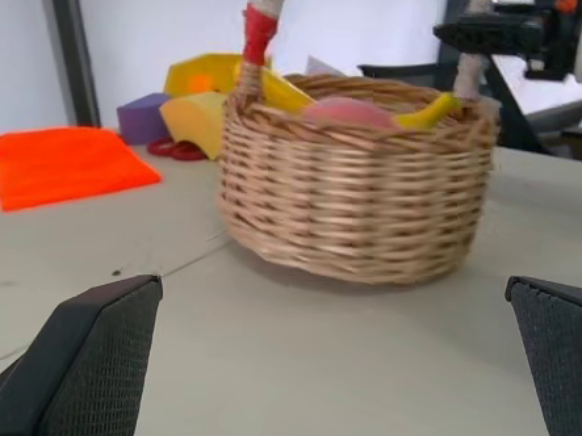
Q1. distance camera the surface at [58, 164]
[A] 283.6 cm [B] 98.5 cm [C] 58.1 cm [D] 167.1 cm
A1. C

Q2. distance camera the surface at [321, 175]
[A] 30.9 cm [B] 52.3 cm [C] 88.5 cm
A2. A

Q3. distance camera the surface at [264, 185]
[A] 17.7 cm [B] 32.9 cm
A3. B

Q4. distance camera the surface at [273, 176]
[A] 65.2 cm [B] 16.0 cm [C] 32.3 cm [D] 131.6 cm
A4. C

Q5. distance camera the surface at [578, 411]
[A] 12.2 cm [B] 29.1 cm [C] 18.8 cm [D] 7.9 cm
A5. D

Q6. distance camera the surface at [271, 277]
[A] 36.7 cm [B] 78.6 cm
A6. A

Q7. distance camera the surface at [543, 50]
[A] 35.1 cm [B] 73.9 cm [C] 155.4 cm
A7. A

